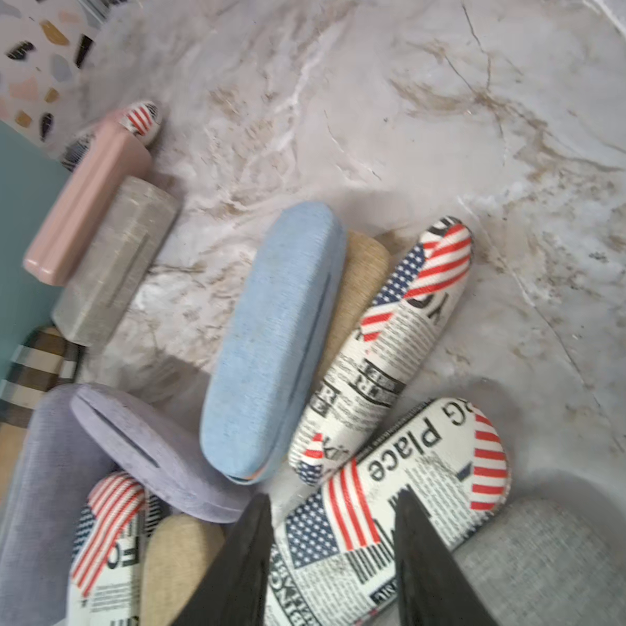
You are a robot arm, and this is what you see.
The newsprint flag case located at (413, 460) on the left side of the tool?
no
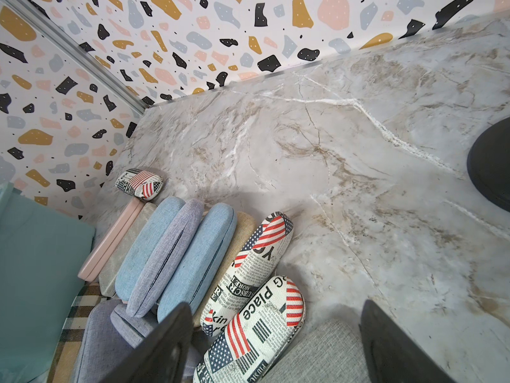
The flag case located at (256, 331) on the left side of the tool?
yes
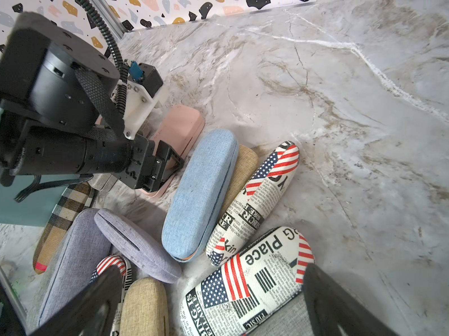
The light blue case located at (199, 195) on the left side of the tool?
yes
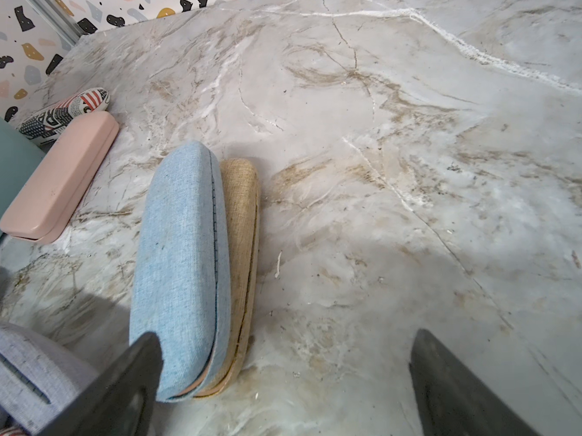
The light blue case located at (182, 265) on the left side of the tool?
yes
